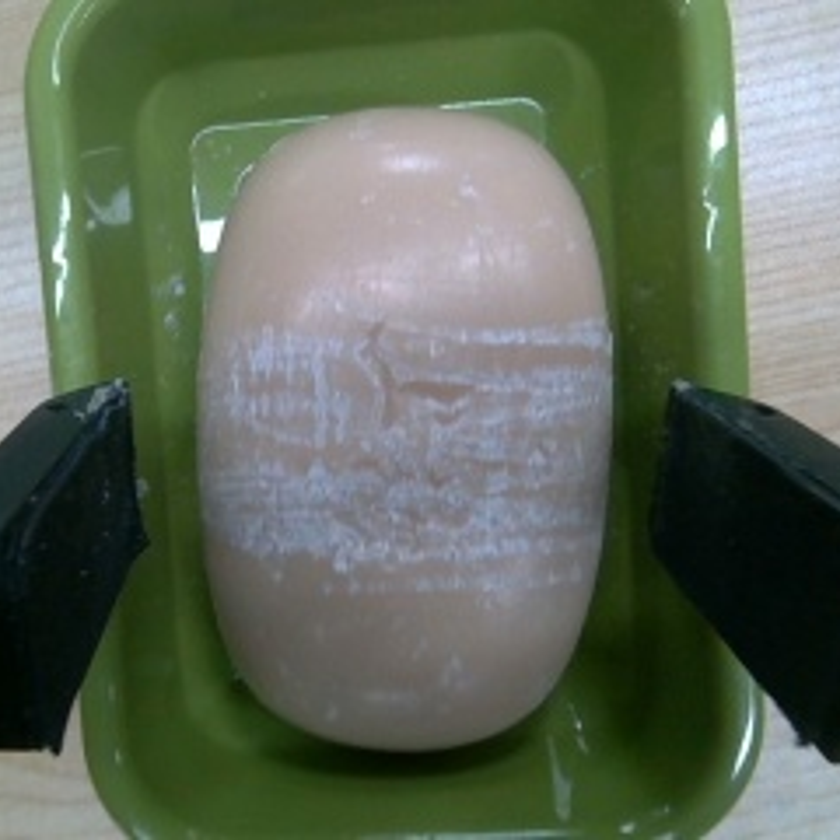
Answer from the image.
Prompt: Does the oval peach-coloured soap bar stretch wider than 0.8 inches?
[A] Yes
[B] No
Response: [A] Yes

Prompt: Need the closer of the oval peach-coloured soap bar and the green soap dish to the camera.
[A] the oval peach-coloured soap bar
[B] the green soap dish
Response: [A] the oval peach-coloured soap bar

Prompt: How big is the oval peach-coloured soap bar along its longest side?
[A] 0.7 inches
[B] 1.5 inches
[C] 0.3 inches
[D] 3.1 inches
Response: [D] 3.1 inches

